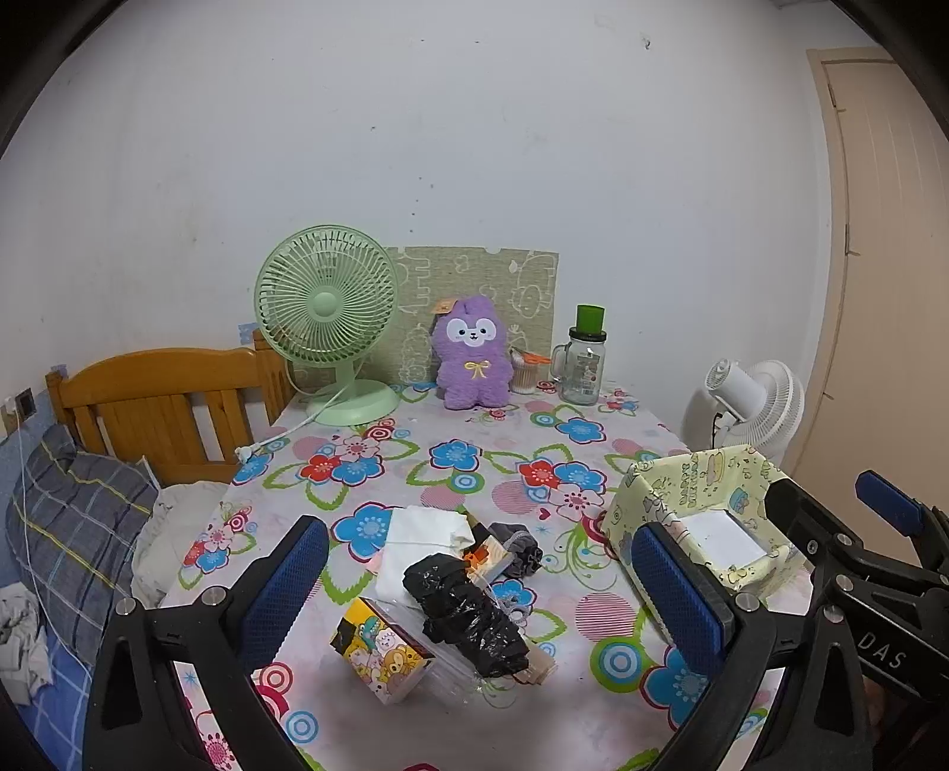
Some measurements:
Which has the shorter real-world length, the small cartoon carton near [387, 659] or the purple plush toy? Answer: small cartoon carton
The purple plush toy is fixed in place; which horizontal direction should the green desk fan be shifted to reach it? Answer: right
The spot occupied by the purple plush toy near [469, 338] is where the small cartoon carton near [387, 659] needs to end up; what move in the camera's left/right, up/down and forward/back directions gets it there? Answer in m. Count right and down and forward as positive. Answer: 0.046, -0.302, 0.437
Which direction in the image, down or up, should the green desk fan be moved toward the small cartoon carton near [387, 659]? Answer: down
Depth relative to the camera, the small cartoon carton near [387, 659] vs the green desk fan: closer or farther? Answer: closer
